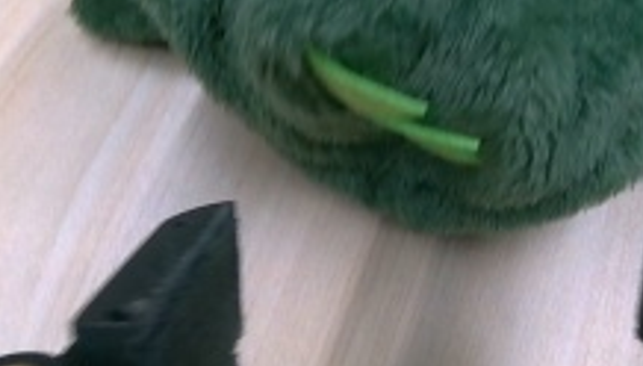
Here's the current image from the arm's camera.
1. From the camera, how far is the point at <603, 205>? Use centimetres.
15.5cm
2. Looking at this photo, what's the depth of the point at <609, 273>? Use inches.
5.9in
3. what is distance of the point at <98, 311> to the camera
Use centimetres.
7.2cm
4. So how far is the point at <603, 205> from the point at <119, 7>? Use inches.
5.2in
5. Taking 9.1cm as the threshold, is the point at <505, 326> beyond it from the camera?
yes
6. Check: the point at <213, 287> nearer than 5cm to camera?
no
